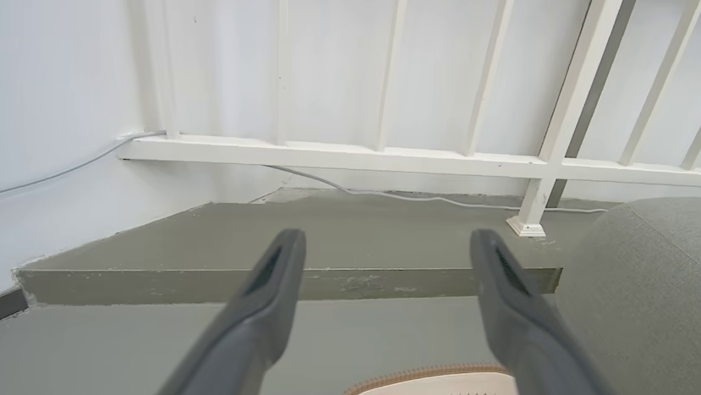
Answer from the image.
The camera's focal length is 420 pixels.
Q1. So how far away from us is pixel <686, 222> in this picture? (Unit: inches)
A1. 20.9 inches

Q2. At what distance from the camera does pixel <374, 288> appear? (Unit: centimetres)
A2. 80.8 centimetres

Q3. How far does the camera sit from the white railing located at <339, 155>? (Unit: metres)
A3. 0.817 metres

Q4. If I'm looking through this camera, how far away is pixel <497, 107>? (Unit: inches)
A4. 41.9 inches

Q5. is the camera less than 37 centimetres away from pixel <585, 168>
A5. no

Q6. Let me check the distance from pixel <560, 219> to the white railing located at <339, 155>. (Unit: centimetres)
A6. 63.8 centimetres

